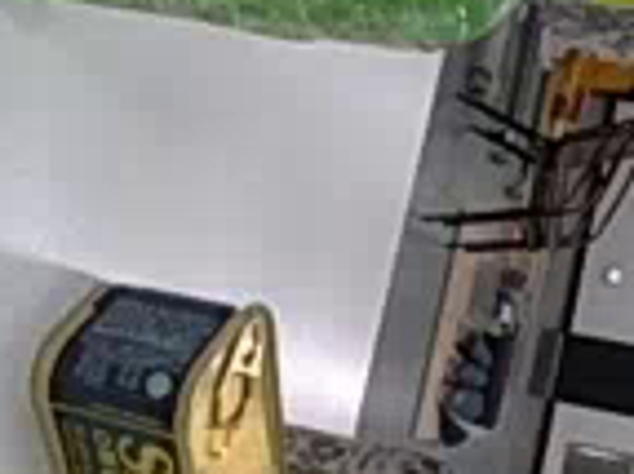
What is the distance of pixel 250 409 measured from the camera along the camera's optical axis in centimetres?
31.3

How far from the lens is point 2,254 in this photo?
27.1 cm

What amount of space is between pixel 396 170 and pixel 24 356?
345 mm

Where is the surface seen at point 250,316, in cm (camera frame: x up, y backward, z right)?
(-2.5, -30.1, -1.9)

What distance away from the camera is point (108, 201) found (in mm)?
313

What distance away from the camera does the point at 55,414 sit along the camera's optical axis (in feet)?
0.937

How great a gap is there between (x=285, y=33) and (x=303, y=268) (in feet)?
0.879

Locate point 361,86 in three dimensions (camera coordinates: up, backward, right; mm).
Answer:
(80, -516, 25)

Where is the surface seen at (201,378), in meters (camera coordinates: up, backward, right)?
(-0.040, -0.277, -0.031)

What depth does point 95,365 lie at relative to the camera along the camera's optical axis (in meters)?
0.283

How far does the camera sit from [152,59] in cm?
32.4

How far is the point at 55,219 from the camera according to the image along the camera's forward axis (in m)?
0.290

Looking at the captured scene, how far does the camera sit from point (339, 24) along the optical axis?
207 mm

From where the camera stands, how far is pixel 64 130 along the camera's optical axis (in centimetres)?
28.6
